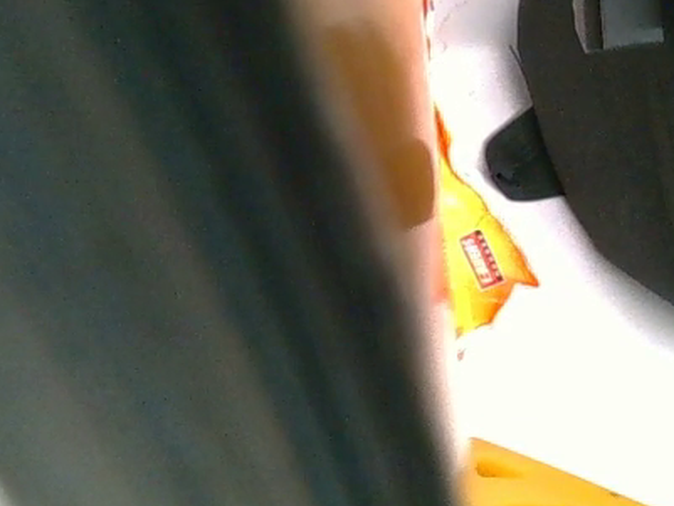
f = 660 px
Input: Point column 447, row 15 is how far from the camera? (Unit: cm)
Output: Approx. 38.3 cm
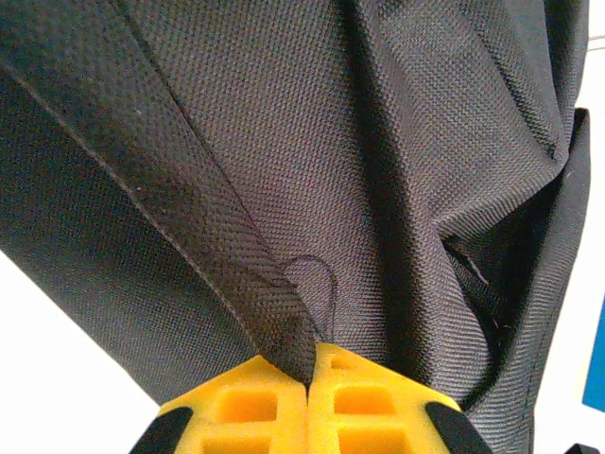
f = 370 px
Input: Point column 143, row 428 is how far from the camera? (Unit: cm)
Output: Approx. 19.8 cm
